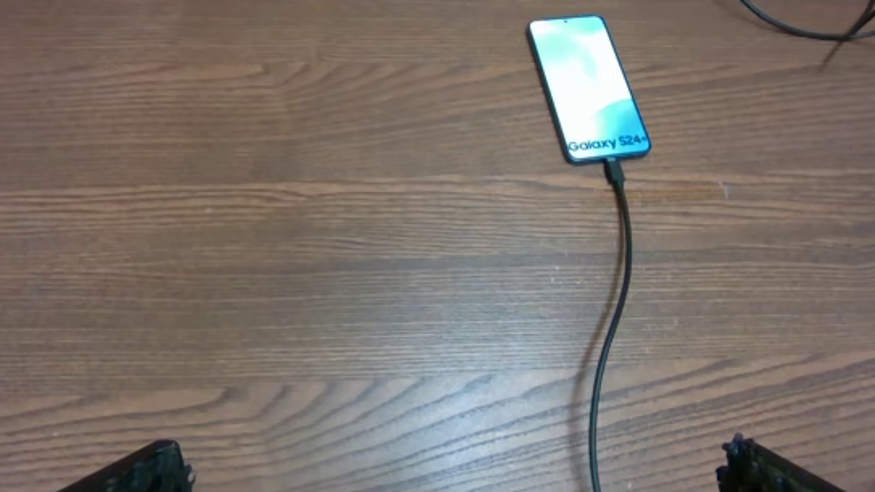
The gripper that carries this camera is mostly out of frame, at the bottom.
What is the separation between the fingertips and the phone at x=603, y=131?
0.413m.
